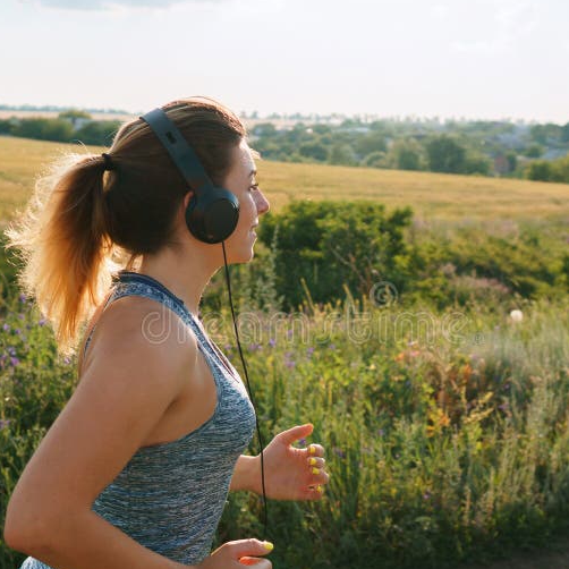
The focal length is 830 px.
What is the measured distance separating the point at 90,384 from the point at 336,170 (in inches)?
1822

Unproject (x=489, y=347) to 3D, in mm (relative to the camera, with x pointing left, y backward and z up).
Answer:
(-1708, -6858, -525)

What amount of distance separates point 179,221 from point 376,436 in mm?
3699

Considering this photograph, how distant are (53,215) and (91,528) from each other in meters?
0.75

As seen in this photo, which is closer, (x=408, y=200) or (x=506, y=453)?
(x=506, y=453)

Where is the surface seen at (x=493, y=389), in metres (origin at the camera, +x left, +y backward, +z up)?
(-1.63, -6.39, -0.82)

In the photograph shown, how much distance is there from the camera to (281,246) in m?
14.5

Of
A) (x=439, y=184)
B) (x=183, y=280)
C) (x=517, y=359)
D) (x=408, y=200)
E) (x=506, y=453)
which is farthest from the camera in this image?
(x=439, y=184)

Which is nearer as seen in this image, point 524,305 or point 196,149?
point 196,149

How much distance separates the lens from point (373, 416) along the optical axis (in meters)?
5.51

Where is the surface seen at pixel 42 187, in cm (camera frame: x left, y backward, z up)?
(58, -200, 23)

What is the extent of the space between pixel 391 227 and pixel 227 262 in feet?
45.0

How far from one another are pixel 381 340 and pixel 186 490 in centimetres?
538

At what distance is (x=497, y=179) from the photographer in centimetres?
5291

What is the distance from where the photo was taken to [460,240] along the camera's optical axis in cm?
1946

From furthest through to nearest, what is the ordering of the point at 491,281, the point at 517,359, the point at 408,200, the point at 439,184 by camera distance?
the point at 439,184, the point at 408,200, the point at 491,281, the point at 517,359

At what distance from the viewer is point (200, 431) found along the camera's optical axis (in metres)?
1.67

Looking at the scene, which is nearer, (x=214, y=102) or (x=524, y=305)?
(x=214, y=102)

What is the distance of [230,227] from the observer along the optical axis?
1795mm

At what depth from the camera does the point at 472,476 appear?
493 cm

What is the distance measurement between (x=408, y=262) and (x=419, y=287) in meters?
0.94

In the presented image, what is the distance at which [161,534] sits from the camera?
5.83 feet

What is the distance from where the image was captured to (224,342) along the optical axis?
6367 millimetres
